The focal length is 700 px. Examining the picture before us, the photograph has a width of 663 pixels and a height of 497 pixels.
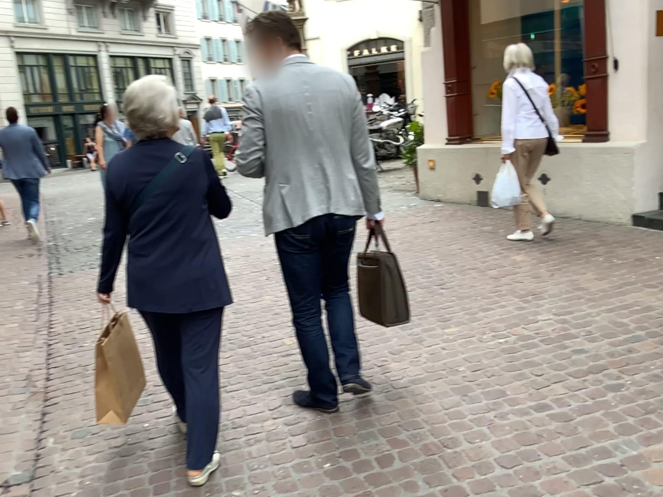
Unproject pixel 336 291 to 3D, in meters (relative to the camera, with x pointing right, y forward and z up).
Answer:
(0.03, 3.18, -0.19)

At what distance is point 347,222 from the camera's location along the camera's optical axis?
10.0ft

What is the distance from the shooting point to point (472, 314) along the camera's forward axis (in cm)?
433

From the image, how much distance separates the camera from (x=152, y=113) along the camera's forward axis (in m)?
2.57

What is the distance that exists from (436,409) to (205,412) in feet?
3.40

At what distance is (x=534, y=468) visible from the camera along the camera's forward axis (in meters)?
2.59

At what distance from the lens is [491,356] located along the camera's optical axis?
12.0 feet

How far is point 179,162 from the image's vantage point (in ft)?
8.60

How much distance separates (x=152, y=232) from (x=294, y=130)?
0.71 metres

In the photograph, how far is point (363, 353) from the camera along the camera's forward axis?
3910 millimetres

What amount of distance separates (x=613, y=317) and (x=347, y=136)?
2.00 metres

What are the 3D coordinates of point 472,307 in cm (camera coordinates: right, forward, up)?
(88, 445, -37)

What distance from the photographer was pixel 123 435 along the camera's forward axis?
3.28 m

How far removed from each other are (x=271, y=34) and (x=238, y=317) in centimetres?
240

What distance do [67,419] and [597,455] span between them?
99.1 inches

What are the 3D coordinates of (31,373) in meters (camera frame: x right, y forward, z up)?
(-1.86, 4.21, -0.77)

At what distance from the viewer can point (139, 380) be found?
305 centimetres

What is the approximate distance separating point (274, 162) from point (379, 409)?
1234mm
